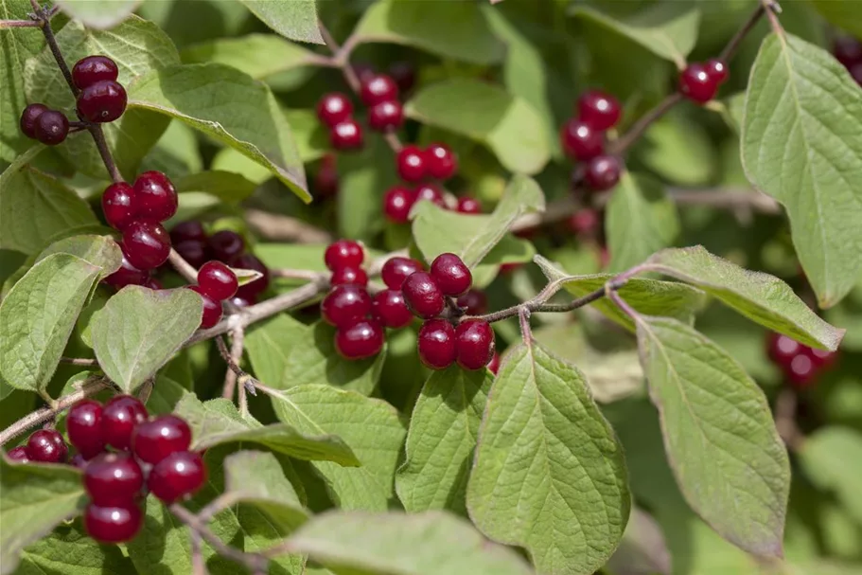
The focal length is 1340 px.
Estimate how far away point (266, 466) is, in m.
0.19
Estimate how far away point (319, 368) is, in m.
0.24
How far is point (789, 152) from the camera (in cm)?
25.9
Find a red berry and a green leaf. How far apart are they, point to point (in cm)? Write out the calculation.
Red berry: at (113, 478), depth ≈ 18.4 cm
Green leaf: at (717, 435), depth ≈ 19.9 cm
Gap across the image ≈ 8.6 cm
Depth gap = 19.9 - 18.4 = 1.5 cm
Distance = √(gap across the image² + depth gap²) = √(8.6² + 1.5²) = 8.7 cm
